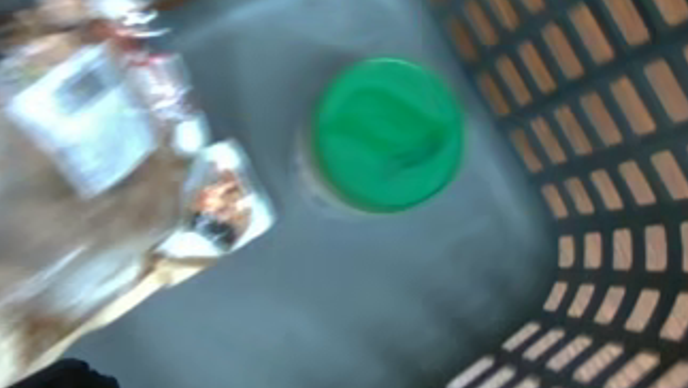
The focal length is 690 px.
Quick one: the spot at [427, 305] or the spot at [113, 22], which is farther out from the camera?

the spot at [427, 305]

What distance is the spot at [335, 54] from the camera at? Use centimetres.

approximately 37.5cm

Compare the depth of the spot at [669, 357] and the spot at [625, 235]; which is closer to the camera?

the spot at [669, 357]

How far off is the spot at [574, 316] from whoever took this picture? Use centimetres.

approximately 33.3cm

